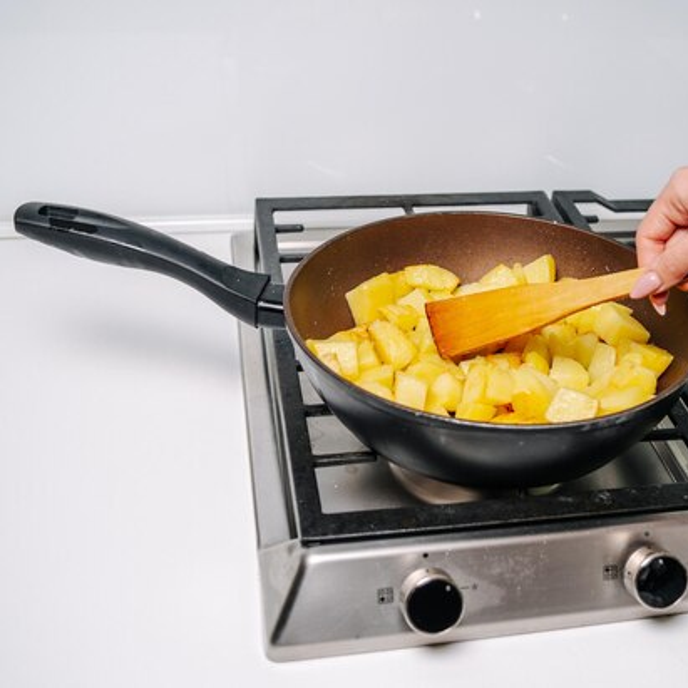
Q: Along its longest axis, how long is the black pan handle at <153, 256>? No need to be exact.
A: 187 mm
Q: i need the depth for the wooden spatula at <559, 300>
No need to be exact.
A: 984 mm
